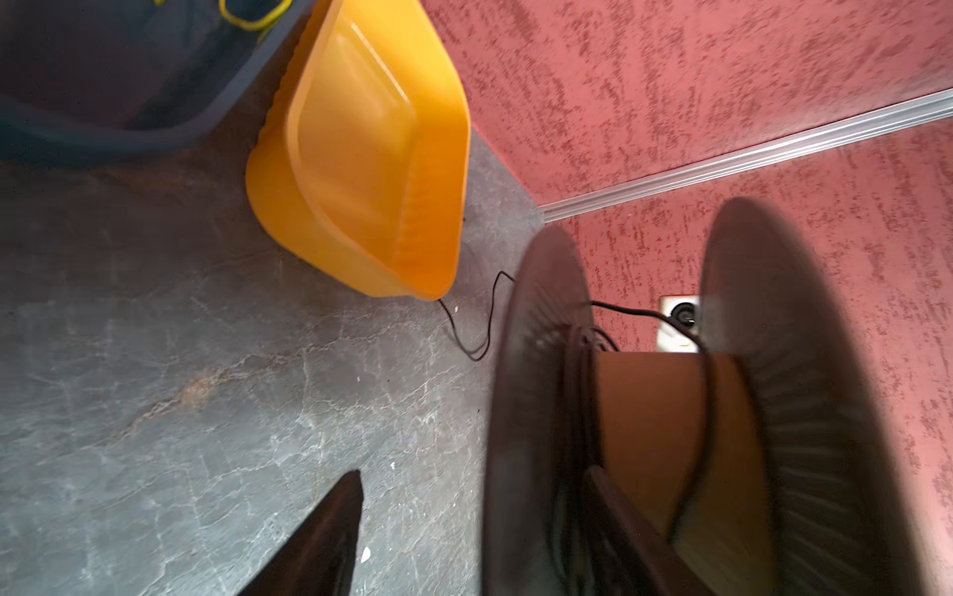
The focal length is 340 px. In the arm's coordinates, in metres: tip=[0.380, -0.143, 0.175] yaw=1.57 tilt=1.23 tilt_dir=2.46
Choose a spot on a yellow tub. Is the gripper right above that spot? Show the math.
Yellow tub: at (355, 175)
Going straight down, the gripper lands at: (185, 465)
Error right in the image ≈ 0.067 m
Error up in the image ≈ 0.208 m
Image right, in the arm's axes = (cos(yaw), sin(yaw)) = (cos(1.57), sin(1.57)) = (0.001, 1.000)
Image up, in the arm's axes = (-sin(yaw), cos(yaw)) = (-1.000, 0.001)
Move = error right × image right + error up × image up = 0.067 × (0.001, 1.000) + 0.208 × (-1.000, 0.001) = (-0.208, 0.067) m
New position = tip + move = (0.380, -0.143) + (-0.208, 0.067) = (0.172, -0.076) m
Length of the move = √((-0.208)² + 0.067²) = 0.219 m
Lined up (within 0.02 m)? 0.219 ≥ 0.02, so no
